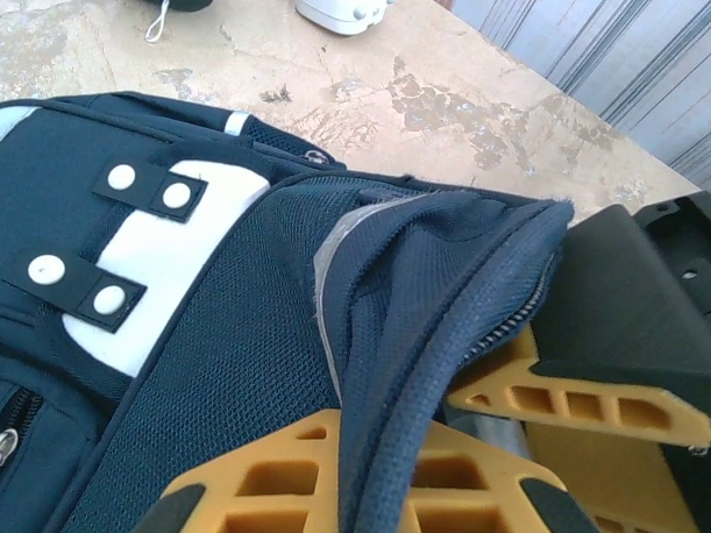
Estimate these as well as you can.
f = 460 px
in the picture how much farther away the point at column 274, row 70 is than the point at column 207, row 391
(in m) 0.289
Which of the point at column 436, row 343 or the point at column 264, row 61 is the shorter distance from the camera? point at column 436, row 343
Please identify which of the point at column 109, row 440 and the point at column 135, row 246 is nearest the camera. point at column 109, row 440
